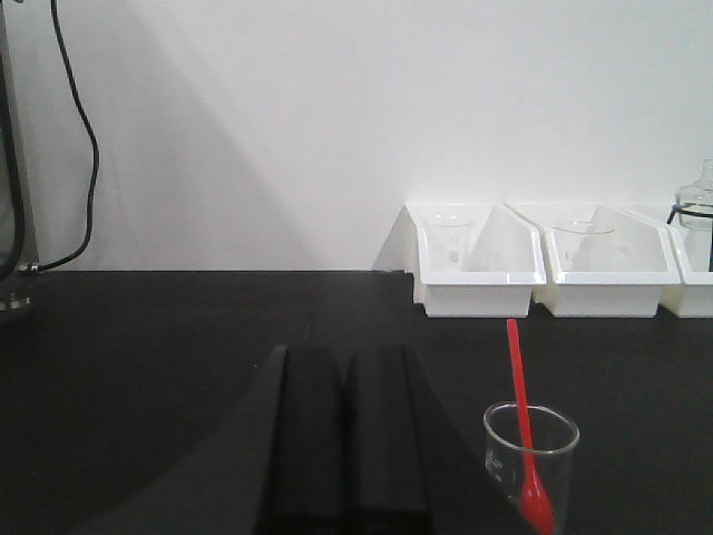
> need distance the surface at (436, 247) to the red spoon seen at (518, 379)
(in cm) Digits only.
46
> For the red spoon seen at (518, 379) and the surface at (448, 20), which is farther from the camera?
surface at (448, 20)
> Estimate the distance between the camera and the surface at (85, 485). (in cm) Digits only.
40
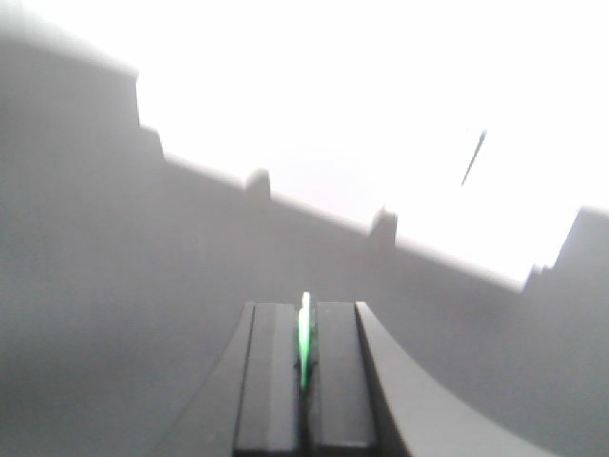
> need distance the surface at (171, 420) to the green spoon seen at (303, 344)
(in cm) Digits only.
26
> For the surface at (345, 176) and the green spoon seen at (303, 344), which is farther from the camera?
surface at (345, 176)
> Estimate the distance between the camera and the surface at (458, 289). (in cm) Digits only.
45
